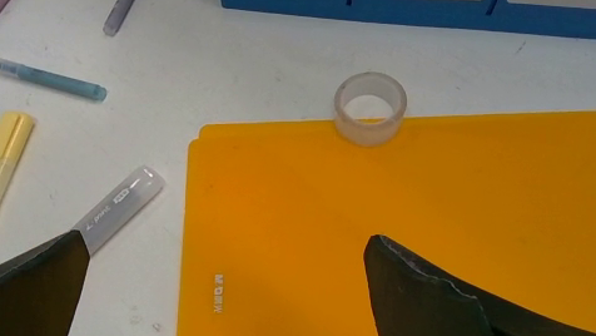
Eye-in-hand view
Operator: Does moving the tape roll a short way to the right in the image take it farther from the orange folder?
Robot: no
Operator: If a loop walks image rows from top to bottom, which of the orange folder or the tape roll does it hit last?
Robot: the orange folder
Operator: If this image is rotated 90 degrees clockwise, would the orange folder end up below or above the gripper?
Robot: below
